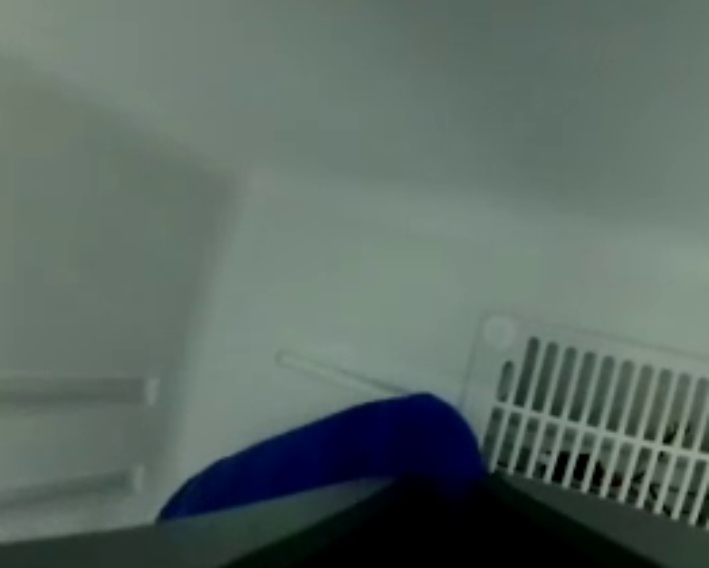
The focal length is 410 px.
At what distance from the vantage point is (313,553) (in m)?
0.066

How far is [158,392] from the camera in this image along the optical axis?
17.2 cm

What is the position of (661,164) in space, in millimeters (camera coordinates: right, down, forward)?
(61, -25, 66)

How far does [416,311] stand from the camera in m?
0.136

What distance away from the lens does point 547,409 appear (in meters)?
0.112

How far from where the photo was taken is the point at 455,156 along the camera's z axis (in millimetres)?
99

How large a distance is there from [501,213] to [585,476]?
8.6 centimetres

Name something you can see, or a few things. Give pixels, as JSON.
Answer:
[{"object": "blue cloth", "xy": [327, 457]}]

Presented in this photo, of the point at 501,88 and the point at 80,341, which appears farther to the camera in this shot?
the point at 80,341

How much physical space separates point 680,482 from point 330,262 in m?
0.138

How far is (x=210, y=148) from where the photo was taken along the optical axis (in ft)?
0.507

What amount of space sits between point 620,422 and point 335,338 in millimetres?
99

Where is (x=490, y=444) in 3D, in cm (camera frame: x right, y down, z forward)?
(4.1, 5.1, 11.8)

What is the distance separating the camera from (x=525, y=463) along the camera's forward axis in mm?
111

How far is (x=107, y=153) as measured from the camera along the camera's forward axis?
5.30 inches

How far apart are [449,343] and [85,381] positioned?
0.133m

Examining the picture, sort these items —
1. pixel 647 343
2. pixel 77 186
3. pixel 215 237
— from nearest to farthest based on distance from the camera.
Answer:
pixel 647 343 → pixel 77 186 → pixel 215 237

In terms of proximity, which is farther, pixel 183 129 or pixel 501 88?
pixel 183 129
